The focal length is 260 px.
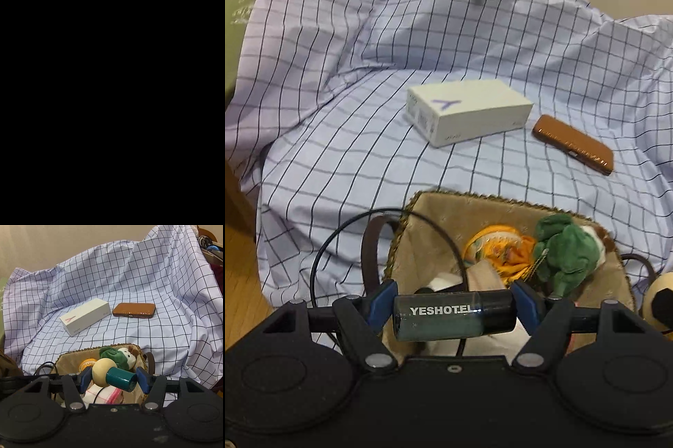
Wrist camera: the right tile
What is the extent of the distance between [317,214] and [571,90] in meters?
0.57

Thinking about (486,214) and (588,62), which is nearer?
(486,214)

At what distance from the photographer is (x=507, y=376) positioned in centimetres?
5.4

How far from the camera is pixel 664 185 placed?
1.071 ft

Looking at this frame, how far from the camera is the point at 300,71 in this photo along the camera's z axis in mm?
327

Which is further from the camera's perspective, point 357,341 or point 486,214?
point 486,214

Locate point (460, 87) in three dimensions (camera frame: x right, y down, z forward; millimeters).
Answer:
(17, -212, 357)

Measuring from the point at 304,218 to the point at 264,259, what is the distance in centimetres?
15.7

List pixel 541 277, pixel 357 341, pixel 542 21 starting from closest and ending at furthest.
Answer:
pixel 357 341, pixel 541 277, pixel 542 21

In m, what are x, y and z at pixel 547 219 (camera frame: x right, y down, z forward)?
(0.100, -0.004, 0.247)

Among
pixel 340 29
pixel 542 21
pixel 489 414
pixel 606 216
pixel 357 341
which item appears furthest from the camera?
pixel 542 21

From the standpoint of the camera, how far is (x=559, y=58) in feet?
1.44

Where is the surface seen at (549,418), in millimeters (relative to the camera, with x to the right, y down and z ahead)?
(21, 41, 39)

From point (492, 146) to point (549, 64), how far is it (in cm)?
30.9

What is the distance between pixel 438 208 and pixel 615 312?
217mm

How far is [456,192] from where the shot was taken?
0.27 metres

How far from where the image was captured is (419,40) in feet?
1.46

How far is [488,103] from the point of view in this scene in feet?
1.12

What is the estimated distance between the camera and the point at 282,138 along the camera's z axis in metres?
0.32

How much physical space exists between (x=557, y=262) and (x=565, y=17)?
0.54 m

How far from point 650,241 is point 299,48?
0.65m

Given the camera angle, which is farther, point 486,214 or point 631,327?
point 486,214

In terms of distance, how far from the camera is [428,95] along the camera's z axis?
325 millimetres
